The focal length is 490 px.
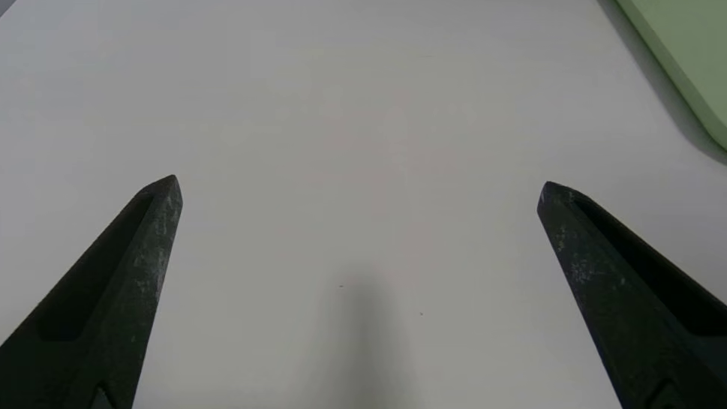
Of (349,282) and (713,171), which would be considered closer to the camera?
(349,282)

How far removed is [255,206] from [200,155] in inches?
1.70

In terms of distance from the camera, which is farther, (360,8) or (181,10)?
(360,8)

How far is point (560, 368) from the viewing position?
18.3 cm

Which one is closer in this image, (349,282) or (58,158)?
(349,282)

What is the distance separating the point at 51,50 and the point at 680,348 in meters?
0.331

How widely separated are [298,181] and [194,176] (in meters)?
0.049

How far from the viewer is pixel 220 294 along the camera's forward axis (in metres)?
0.185

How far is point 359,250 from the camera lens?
0.679 feet

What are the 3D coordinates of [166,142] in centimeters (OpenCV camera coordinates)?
(-9.9, -3.1, 23.6)

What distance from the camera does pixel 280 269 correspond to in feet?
0.642

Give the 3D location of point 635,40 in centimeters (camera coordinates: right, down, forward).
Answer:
(18.5, -11.2, 34.5)

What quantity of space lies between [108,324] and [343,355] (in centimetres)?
11.2

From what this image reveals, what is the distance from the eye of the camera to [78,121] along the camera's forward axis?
239 millimetres

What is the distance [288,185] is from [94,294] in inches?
5.92

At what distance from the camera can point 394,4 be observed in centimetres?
34.8

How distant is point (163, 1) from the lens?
1.063 feet

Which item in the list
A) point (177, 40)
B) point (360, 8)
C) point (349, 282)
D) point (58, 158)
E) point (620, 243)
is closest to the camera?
point (620, 243)

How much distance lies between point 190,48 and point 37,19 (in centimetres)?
10.9

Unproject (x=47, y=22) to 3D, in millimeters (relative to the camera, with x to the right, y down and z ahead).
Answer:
(-205, -118, 295)

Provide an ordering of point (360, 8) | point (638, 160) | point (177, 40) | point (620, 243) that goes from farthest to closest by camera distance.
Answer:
point (360, 8), point (177, 40), point (638, 160), point (620, 243)

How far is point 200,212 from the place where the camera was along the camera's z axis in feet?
0.691

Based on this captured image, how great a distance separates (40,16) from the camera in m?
0.299
